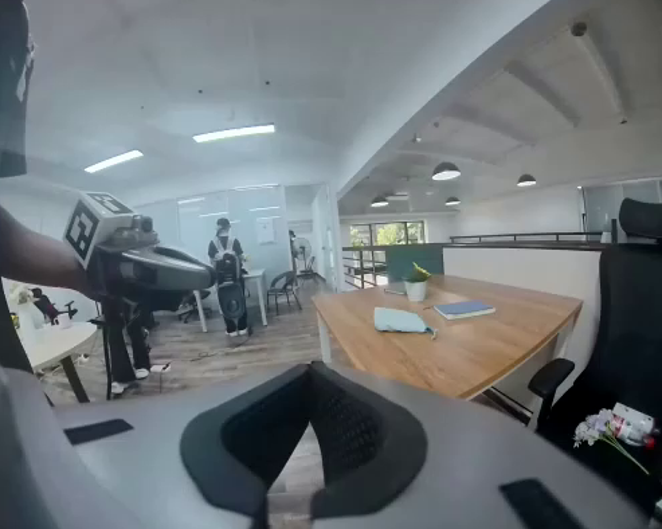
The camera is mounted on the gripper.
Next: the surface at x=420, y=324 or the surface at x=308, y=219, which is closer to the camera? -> surface at x=420, y=324
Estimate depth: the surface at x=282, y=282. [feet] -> 12.1
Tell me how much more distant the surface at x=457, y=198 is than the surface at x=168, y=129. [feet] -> 10.4
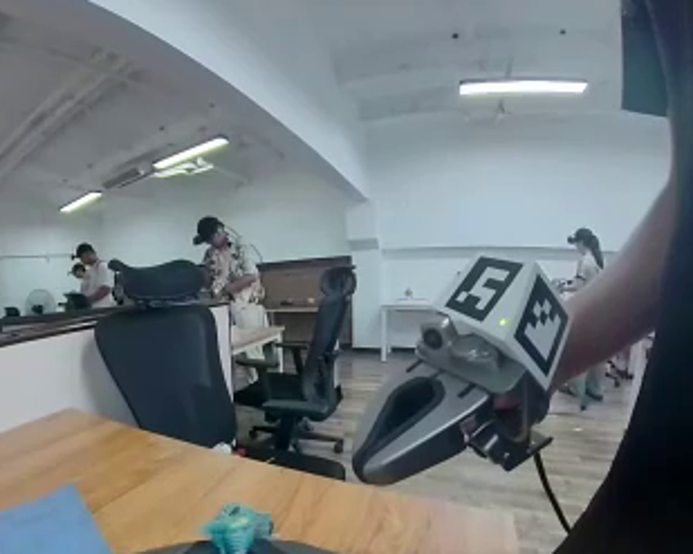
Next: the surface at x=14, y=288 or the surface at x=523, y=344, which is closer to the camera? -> surface at x=523, y=344
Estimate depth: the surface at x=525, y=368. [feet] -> 0.8
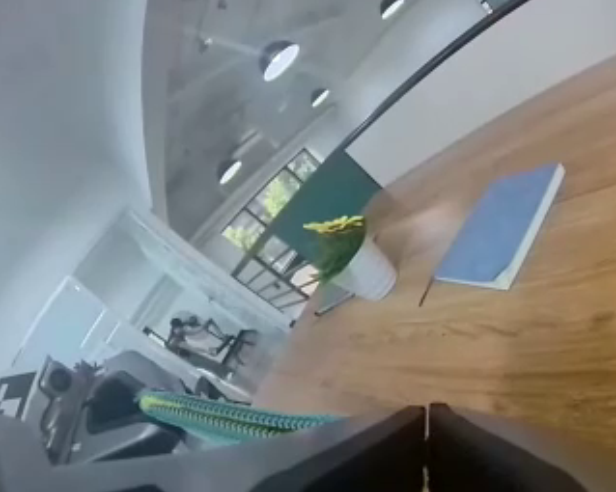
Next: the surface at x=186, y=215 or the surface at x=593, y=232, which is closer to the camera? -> surface at x=593, y=232
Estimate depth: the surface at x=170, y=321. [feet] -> 12.3
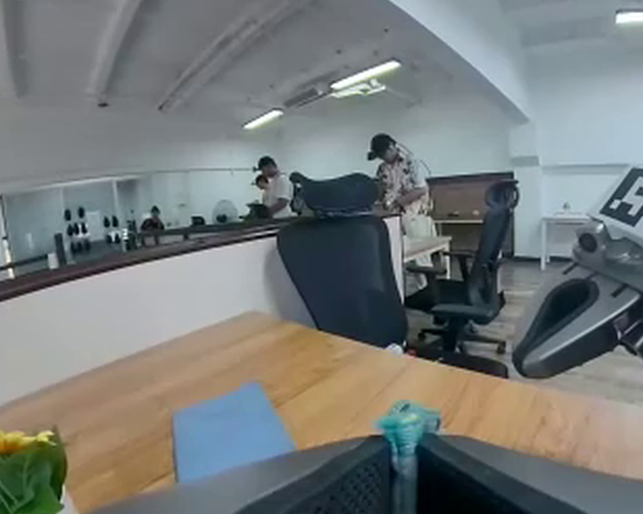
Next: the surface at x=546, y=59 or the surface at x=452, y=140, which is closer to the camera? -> surface at x=546, y=59
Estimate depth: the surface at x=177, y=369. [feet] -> 2.1
